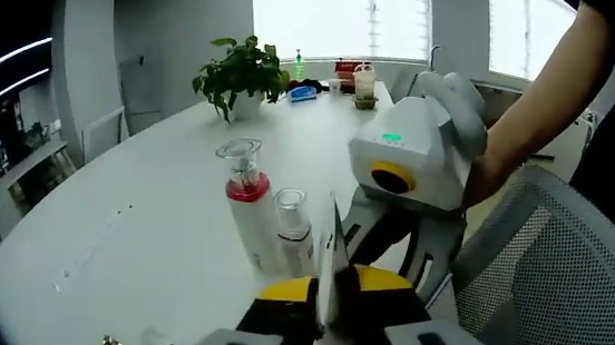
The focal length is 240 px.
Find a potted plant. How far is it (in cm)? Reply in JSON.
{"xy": [234, 84], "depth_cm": 76.5}
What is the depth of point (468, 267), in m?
0.24
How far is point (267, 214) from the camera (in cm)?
22.7
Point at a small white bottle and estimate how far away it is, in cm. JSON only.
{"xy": [293, 223], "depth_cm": 20.9}
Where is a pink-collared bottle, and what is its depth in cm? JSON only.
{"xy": [249, 193], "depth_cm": 21.0}
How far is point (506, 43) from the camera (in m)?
1.74
